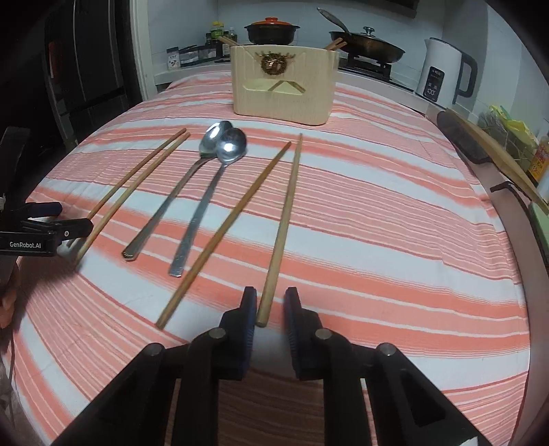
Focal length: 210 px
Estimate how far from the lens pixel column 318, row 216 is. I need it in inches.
7 in.

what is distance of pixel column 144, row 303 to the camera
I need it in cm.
12 cm.

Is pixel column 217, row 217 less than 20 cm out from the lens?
Yes.

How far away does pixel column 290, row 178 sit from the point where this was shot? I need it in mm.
199 mm.

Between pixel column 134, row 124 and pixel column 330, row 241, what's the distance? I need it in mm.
436 mm.

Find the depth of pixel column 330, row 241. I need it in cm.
15 cm.

